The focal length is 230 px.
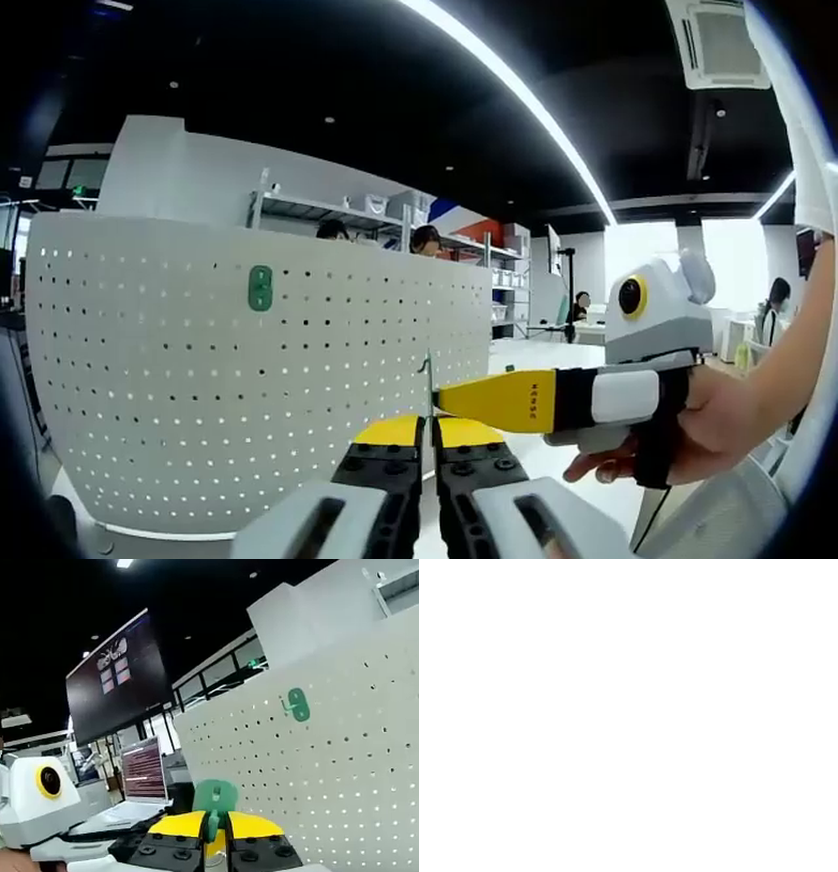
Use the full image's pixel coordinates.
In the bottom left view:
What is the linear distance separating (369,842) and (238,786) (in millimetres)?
253

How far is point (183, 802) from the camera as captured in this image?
2398mm

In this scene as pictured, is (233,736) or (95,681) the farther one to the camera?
(95,681)

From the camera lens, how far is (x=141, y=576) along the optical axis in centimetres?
202.5

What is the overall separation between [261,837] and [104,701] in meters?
0.835

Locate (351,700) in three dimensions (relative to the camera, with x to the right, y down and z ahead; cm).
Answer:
(16.5, -1.6, 22.8)

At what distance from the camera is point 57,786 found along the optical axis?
0.142m

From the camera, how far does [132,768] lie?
90.6 cm

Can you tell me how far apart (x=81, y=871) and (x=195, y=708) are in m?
0.382

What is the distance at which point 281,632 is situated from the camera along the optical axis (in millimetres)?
2713

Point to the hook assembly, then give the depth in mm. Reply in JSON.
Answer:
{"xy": [215, 798], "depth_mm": 121}

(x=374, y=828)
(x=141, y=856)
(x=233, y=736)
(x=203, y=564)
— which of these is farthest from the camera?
(x=203, y=564)

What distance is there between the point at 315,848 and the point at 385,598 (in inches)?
96.95

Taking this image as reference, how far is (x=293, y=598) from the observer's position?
8.212 feet

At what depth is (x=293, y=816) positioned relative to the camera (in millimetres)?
318

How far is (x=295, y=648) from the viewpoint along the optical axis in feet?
8.580

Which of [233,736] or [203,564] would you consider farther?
[203,564]

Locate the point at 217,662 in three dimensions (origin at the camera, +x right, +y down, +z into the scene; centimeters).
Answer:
(15.4, -109.6, 456.0)
